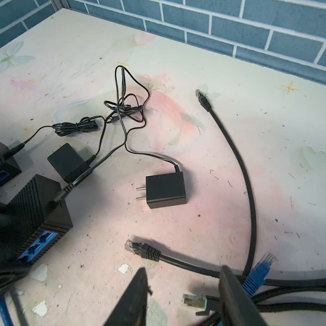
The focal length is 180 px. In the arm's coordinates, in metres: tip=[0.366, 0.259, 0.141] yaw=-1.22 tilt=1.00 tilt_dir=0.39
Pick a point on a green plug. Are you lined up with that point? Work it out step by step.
Green plug: at (194, 300)
Where the gripper would land if lowered straight down: (186, 281)
Offset right in the picture ≈ 0.008 m
Offset up in the picture ≈ -0.017 m
Picture right, in the arm's axes = (cos(yaw), sin(yaw)) = (cos(-1.22), sin(-1.22)) = (0.344, -0.939)
Picture up, in the arm's axes = (-sin(yaw), cos(yaw)) = (0.939, 0.344)
Move = offset right × picture right + offset up × picture up = 0.008 × (0.344, -0.939) + (-0.017) × (0.939, 0.344) = (-0.013, -0.013) m
Goal = tip + move = (0.366, 0.259) + (-0.013, -0.013) = (0.353, 0.246) m
Distance to move = √((-0.013)² + (-0.013)²) = 0.018 m
Lined up (within 0.02 m)? 0.018 < 0.02, so yes
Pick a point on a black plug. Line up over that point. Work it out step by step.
Black plug: at (140, 250)
Where the gripper would land if lowered straight down: (186, 281)
Offset right in the picture ≈ -0.052 m
Offset up in the picture ≈ 0.030 m
Picture right, in the arm's axes = (cos(yaw), sin(yaw)) = (cos(-1.22), sin(-1.22)) = (0.344, -0.939)
Picture up, in the arm's axes = (-sin(yaw), cos(yaw)) = (0.939, 0.344)
Move = offset right × picture right + offset up × picture up = -0.052 × (0.344, -0.939) + 0.030 × (0.939, 0.344) = (0.010, 0.059) m
Goal = tip + move = (0.366, 0.259) + (0.010, 0.059) = (0.376, 0.318) m
Distance to move = √(0.010² + 0.059²) = 0.060 m
Lined up to begin with (within 0.02 m)? 0.060 ≥ 0.02, so no
